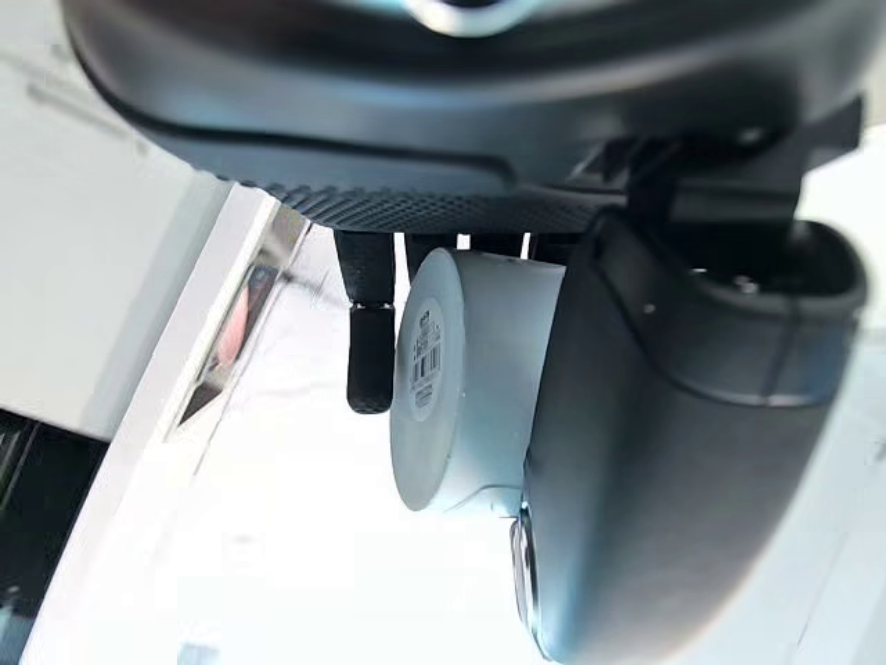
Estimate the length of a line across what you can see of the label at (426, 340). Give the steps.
True size ~ 3.2 cm
Edge pixels: (423, 420), (429, 298)
Size in the image = sqrt((429 - 423)**2 + (420 - 298)**2) = 122 px
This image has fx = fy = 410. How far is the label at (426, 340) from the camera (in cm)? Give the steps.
Depth = focal length * true size / size in the image = 410 * 3.2 / 122 = 10.8 cm
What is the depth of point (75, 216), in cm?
51.1
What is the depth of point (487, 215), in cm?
8.7
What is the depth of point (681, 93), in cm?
4.0
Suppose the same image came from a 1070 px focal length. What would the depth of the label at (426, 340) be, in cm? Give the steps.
Depth = focal length * true size / size in the image = 1070 * 3.2 / 122 = 28.1 cm
